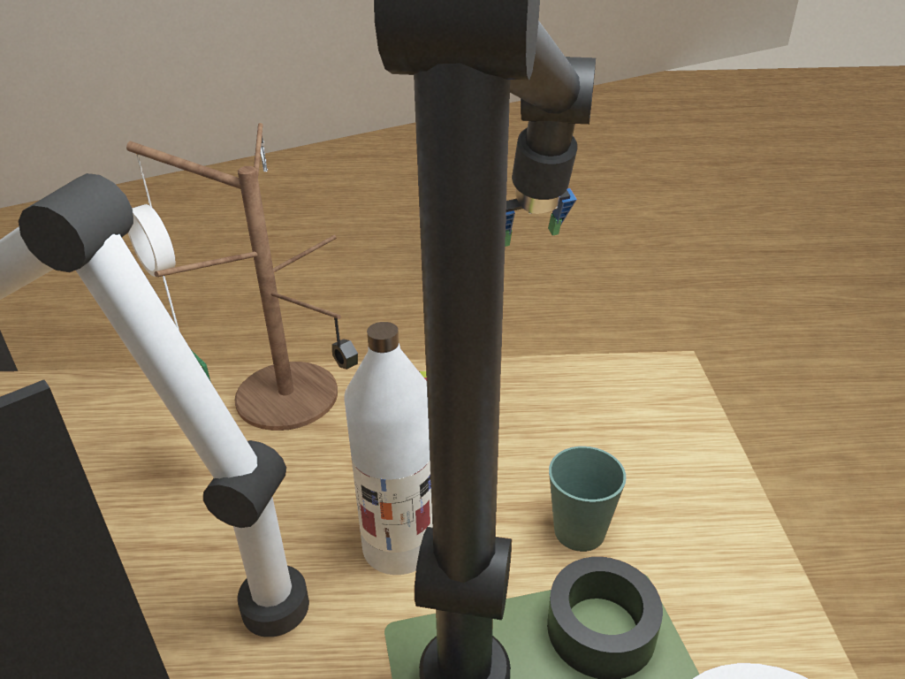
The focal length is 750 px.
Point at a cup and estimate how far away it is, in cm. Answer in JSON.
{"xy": [586, 482], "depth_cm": 91.2}
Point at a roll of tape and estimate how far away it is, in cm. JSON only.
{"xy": [155, 240], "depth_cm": 96.2}
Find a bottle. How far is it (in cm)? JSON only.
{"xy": [390, 453], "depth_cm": 75.4}
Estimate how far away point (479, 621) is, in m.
0.656
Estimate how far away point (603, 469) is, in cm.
89.3
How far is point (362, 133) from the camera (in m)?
3.930
